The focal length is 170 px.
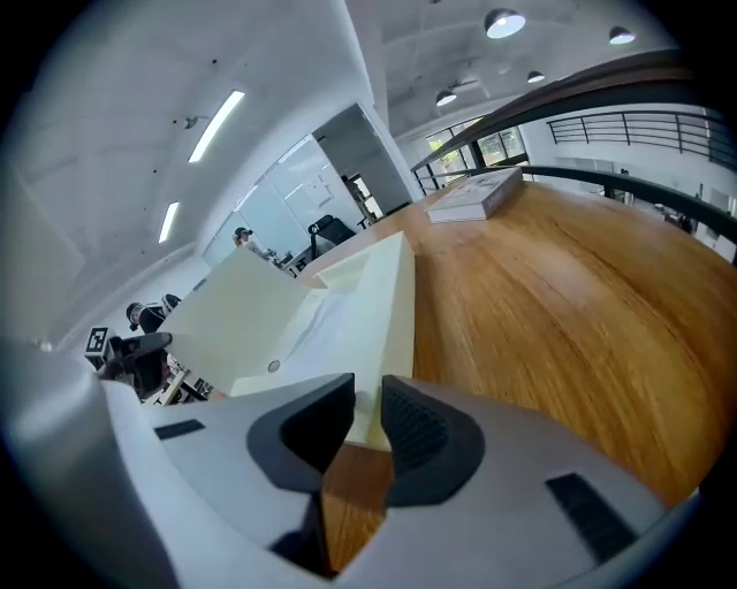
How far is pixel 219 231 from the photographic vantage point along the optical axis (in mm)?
3217

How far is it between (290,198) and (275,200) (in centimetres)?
33.2

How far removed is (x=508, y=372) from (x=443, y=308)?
0.102 metres

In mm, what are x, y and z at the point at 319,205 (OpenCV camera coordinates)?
(-875, -1489, 2812)

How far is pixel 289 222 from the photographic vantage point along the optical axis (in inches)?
118.79

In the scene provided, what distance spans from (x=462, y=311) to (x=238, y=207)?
168.83 inches

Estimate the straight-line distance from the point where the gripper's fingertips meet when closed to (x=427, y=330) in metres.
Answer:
0.108

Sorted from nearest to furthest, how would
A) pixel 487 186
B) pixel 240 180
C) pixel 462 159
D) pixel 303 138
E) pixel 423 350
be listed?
pixel 423 350
pixel 487 186
pixel 303 138
pixel 240 180
pixel 462 159

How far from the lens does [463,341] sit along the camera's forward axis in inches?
5.93

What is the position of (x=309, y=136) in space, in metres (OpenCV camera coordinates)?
(-0.975, -2.496, 2.178)

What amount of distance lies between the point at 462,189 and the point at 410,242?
0.218m

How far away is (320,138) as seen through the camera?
3392 mm

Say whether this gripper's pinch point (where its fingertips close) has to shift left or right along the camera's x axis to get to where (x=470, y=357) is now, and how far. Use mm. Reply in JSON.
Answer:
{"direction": "right", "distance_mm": 97}

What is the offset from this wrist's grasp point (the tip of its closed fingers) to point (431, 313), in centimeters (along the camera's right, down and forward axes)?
(8.3, -2.4, 9.6)

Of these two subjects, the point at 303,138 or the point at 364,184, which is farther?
the point at 364,184

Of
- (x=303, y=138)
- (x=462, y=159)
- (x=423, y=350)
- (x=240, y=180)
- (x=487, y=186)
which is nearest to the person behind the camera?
(x=423, y=350)

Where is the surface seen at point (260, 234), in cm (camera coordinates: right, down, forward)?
(-226.9, -116.6, 319.0)

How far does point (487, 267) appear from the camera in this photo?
201 mm

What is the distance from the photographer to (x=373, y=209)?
5482mm

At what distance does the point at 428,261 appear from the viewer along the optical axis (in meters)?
0.295

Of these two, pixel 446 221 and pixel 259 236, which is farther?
pixel 259 236

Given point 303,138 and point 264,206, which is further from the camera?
point 264,206

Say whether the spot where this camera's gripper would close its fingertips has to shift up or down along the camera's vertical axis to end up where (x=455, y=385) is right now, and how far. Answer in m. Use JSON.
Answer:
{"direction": "down", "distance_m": 0.027}

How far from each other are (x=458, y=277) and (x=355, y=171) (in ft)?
19.218

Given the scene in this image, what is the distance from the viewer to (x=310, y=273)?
0.782 m

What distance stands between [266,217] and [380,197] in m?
3.652

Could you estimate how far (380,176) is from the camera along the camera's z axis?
488.1 centimetres
